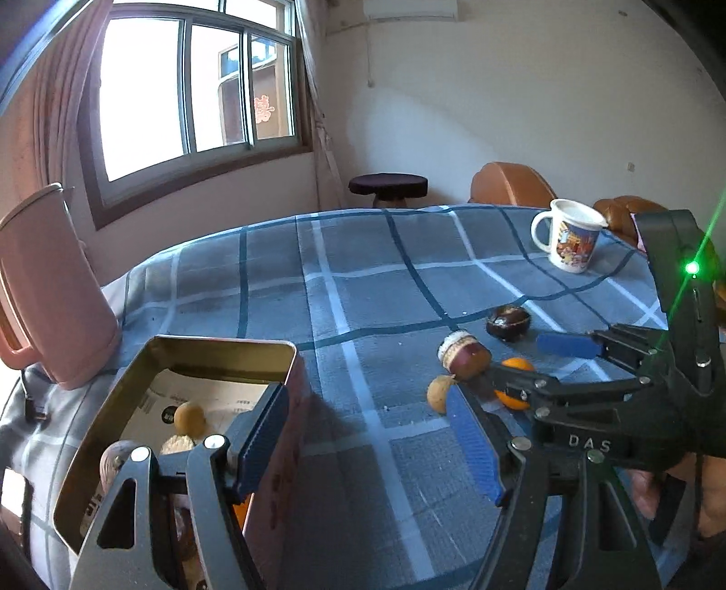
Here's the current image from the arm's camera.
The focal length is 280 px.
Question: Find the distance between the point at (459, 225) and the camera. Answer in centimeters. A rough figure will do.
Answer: Looks like 39 centimeters.

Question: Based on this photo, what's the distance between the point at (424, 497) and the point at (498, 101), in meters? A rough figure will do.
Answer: The distance is about 2.65 meters.

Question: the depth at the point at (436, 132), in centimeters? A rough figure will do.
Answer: Looks like 199 centimeters.

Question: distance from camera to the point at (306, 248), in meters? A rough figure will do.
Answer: It's roughly 0.35 meters from the lens.

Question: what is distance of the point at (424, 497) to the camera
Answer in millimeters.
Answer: 134 millimeters or so.

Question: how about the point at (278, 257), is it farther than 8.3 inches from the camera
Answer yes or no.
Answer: Yes

